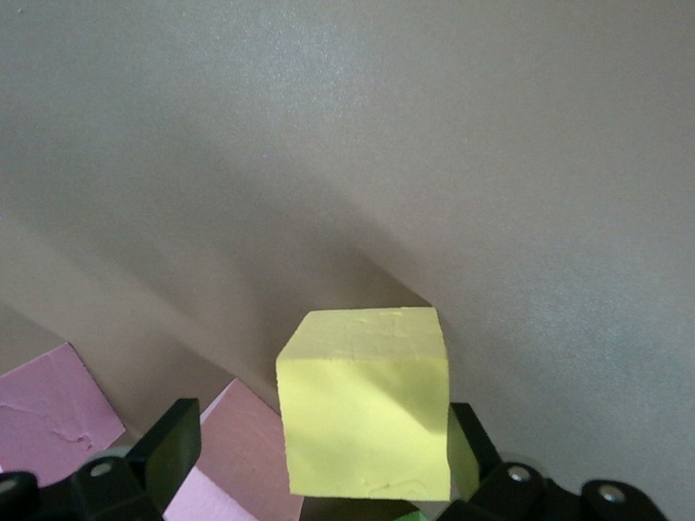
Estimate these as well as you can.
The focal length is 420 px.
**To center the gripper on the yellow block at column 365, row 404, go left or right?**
Right.

